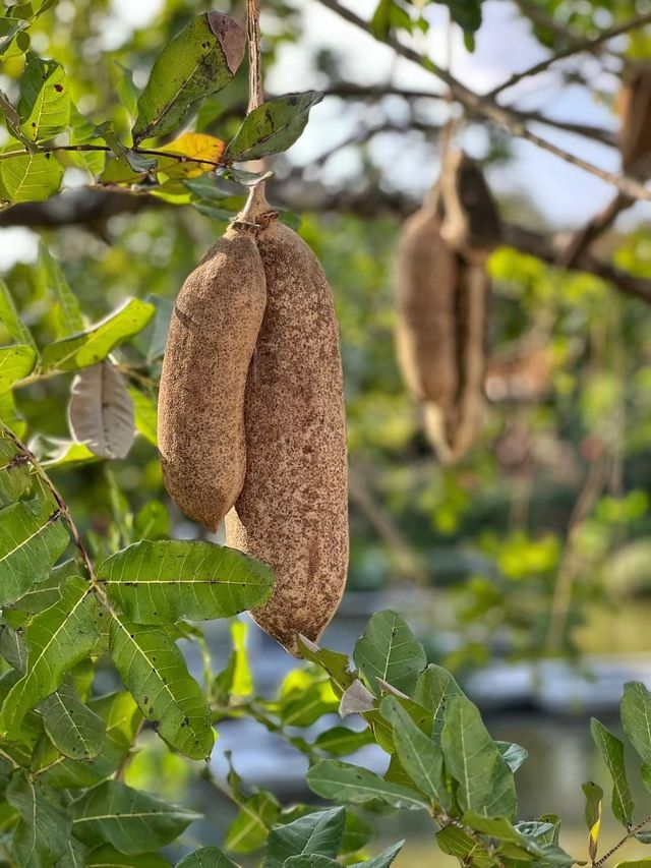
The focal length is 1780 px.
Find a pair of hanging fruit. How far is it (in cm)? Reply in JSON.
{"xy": [260, 415], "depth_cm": 140.8}
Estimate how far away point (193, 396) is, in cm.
139.1
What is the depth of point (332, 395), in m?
1.43
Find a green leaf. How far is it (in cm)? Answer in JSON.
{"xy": [182, 580], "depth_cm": 138.9}
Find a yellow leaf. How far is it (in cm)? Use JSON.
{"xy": [193, 152], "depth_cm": 152.3}
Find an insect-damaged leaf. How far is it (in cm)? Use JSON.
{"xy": [188, 72], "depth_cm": 140.1}
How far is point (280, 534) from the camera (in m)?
1.40
